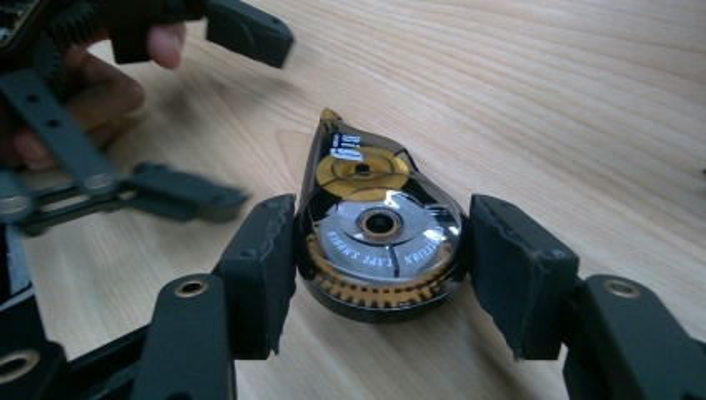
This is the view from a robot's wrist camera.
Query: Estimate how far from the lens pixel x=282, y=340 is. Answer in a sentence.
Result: From the viewpoint of this photo, pixel x=282, y=340 is 119 mm away.
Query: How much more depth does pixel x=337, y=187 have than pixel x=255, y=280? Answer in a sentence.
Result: Compared with pixel x=255, y=280, pixel x=337, y=187 is farther from the lens by 30 mm.
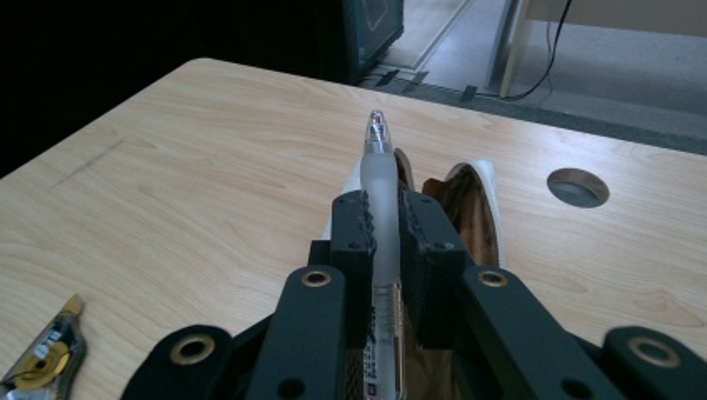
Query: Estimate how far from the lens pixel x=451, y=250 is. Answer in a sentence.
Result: From the viewpoint of this photo, pixel x=451, y=250 is 76 mm away.
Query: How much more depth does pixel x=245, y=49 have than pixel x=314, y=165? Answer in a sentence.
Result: Compared with pixel x=314, y=165, pixel x=245, y=49 is farther from the lens by 977 mm.
